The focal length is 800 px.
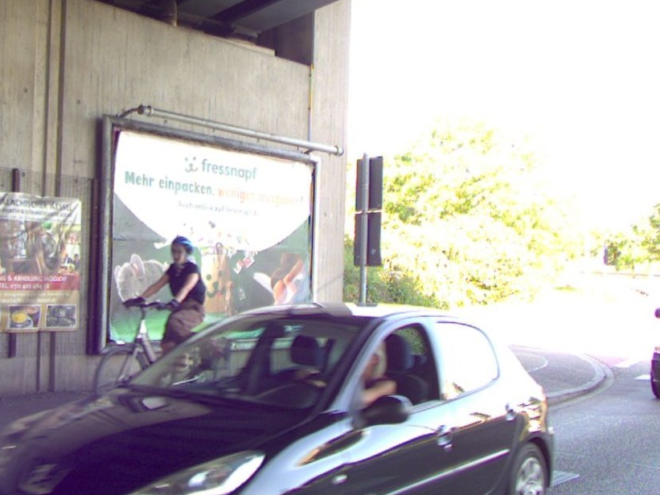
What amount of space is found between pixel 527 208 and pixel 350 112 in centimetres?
4629

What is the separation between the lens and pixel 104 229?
29.8 feet

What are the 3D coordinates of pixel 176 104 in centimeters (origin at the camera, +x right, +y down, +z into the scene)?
(-198, -178, 1013)

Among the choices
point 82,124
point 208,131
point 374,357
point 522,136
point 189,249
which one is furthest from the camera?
point 522,136

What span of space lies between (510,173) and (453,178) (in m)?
4.17

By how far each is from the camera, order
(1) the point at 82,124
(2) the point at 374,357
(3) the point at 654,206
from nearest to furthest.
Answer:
(2) the point at 374,357, (1) the point at 82,124, (3) the point at 654,206

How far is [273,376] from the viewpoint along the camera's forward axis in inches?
215

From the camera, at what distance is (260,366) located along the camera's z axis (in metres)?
5.44

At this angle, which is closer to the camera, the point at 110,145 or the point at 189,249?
the point at 189,249

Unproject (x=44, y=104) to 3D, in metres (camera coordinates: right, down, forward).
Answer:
(-3.22, -1.57, 8.65)

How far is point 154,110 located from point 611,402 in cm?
726

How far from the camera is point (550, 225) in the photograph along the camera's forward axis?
203 ft

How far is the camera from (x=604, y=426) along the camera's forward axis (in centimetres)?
946

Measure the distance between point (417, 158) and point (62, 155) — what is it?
5577cm

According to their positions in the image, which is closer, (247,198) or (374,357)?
(374,357)

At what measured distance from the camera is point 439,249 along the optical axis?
5149 centimetres

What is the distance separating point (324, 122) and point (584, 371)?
6.55 metres

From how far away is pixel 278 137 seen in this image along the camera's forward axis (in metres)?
10.7

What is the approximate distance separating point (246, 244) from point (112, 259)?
2266 millimetres

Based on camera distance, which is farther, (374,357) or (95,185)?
(95,185)

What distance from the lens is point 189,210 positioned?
33.3 ft

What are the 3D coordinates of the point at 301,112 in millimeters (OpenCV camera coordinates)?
(-456, -1916, 11929)

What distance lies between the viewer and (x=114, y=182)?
9154mm
